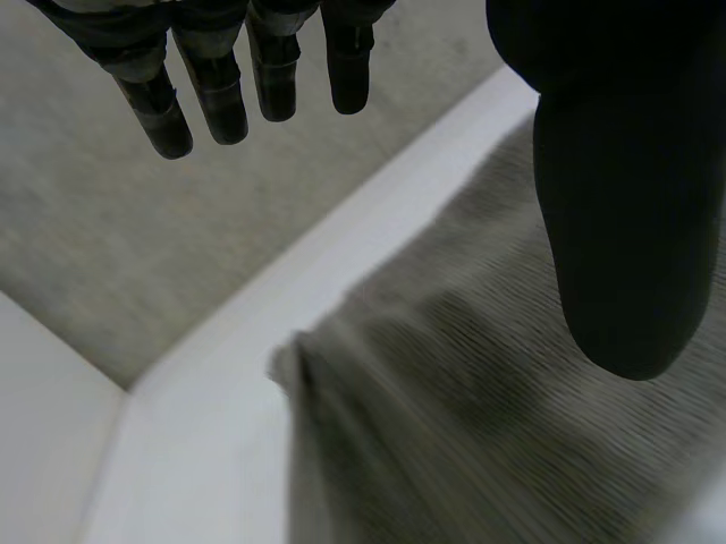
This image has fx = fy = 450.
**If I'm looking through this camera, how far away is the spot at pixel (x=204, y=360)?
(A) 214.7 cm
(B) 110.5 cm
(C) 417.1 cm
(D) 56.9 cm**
(D) 56.9 cm

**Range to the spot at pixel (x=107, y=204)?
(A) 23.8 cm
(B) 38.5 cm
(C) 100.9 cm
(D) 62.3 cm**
(D) 62.3 cm

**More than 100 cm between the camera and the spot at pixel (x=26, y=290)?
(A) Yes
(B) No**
(B) No

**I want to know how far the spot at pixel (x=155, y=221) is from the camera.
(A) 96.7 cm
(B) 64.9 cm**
(B) 64.9 cm

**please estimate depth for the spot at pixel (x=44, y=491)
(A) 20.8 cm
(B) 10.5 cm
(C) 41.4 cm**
(C) 41.4 cm

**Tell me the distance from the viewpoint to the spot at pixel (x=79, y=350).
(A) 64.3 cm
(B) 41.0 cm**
(A) 64.3 cm

